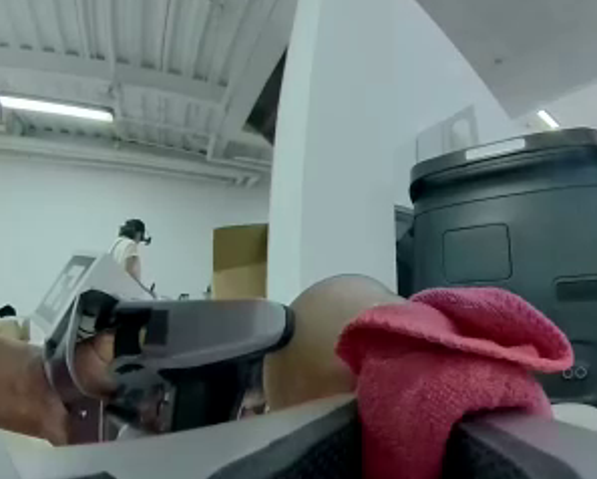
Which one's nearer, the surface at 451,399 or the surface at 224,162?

the surface at 451,399

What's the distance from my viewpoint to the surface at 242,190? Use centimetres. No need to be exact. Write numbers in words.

three hundred ninety-one centimetres

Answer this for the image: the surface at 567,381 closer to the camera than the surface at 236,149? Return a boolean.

true

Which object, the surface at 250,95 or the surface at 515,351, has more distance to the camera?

the surface at 250,95

